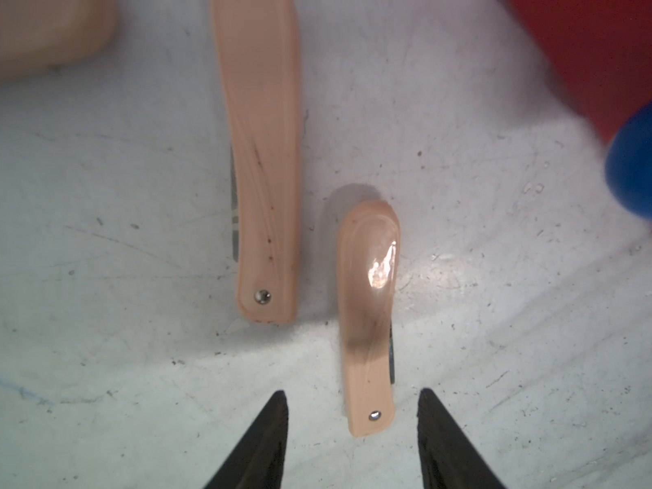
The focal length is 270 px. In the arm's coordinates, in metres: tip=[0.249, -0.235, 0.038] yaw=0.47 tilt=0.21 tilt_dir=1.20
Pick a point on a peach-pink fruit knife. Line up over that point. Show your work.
Peach-pink fruit knife: at (367, 305)
Going straight down, the gripper lands at: (331, 352)
Offset right in the picture ≈ 0.012 m
Offset up in the picture ≈ 0.026 m
Picture right, in the arm's axes = (cos(yaw), sin(yaw)) = (cos(0.47), sin(0.47)) = (0.892, 0.453)
Picture up, in the arm's axes = (-sin(yaw), cos(yaw)) = (-0.453, 0.892)
Move = offset right × picture right + offset up × picture up = 0.012 × (0.892, 0.453) + 0.026 × (-0.453, 0.892) = (-0.001, 0.029) m
Goal = tip + move = (0.249, -0.235) + (-0.001, 0.029) = (0.248, -0.206) m
Length of the move = √((-0.001)² + 0.029²) = 0.029 m
Already lined up (within 0.02 m)? 0.029 ≥ 0.02, so no
